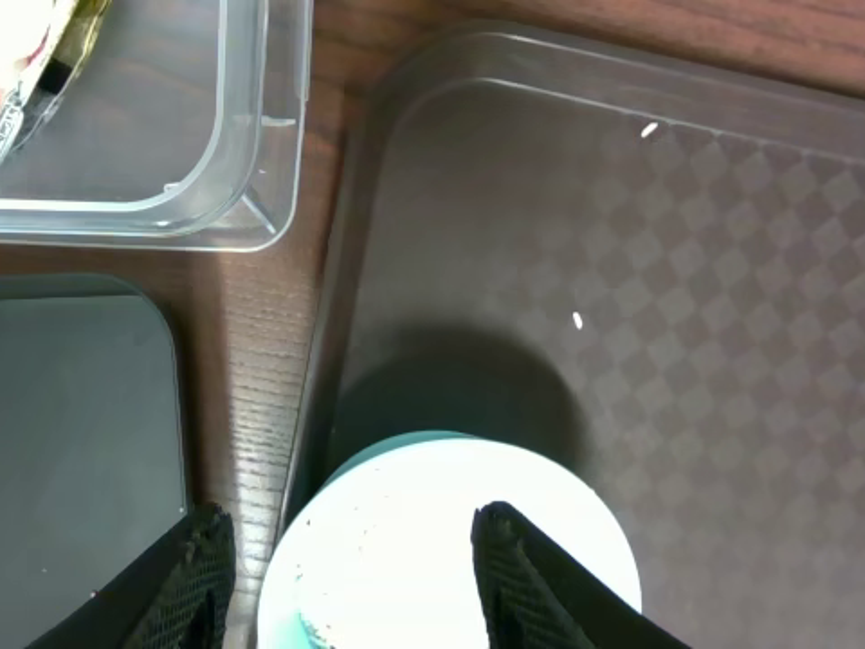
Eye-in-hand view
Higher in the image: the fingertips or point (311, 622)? the fingertips
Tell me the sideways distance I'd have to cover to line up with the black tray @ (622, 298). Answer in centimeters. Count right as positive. 10.3
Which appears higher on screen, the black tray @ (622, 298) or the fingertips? the black tray @ (622, 298)
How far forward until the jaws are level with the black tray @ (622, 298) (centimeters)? 13.0
